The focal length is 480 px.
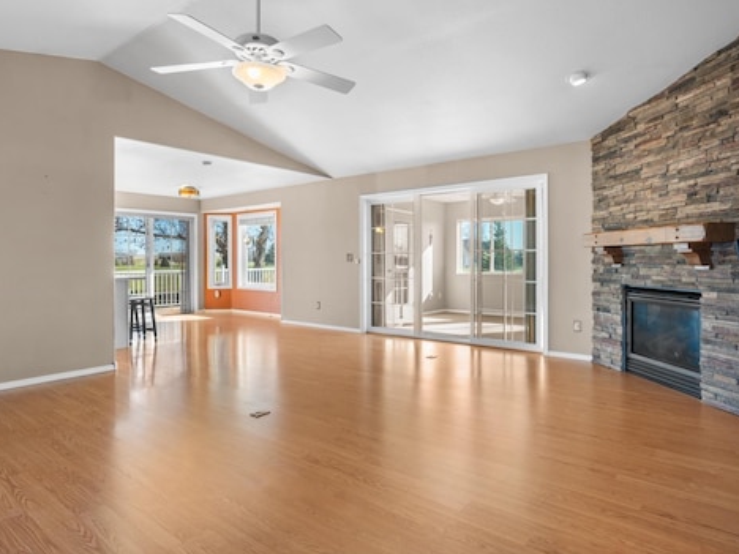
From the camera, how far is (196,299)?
1089 cm

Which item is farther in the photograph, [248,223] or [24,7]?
[248,223]

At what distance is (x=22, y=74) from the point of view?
14.7ft

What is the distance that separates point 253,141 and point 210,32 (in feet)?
13.0

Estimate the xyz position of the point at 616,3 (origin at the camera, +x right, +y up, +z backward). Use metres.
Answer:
(1.74, 1.93, -3.38)

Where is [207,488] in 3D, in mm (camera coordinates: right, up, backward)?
(-844, -1103, -2525)

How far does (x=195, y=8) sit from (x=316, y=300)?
518 centimetres

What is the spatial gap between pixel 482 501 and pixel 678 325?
10.2ft

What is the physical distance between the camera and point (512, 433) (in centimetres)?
333

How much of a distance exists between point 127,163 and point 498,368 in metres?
5.71

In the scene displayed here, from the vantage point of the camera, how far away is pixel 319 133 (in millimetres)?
6360

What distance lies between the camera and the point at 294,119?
6019mm

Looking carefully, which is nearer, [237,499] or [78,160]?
[237,499]

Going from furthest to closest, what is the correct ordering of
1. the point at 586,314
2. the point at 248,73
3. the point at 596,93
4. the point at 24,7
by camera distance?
the point at 586,314
the point at 596,93
the point at 24,7
the point at 248,73

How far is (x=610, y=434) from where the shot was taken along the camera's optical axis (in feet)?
10.8

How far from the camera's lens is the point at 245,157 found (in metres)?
6.59

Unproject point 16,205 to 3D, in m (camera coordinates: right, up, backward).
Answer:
(-3.30, 0.67, -4.50)

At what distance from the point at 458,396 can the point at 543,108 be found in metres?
3.04

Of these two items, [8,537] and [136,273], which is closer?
[8,537]

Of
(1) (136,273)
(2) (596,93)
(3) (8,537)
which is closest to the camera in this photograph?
(3) (8,537)

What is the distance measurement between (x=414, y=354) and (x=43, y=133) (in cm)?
465

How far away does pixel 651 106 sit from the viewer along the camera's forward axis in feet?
14.9

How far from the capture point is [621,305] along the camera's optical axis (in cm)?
505
